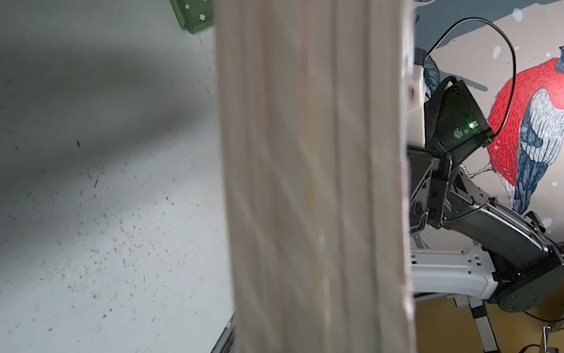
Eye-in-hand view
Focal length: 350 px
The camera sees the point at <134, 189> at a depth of 37.7 cm.
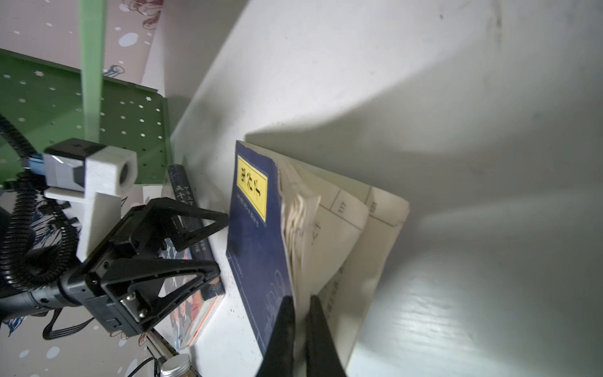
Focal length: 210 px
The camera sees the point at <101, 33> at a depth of 13.1 cm.
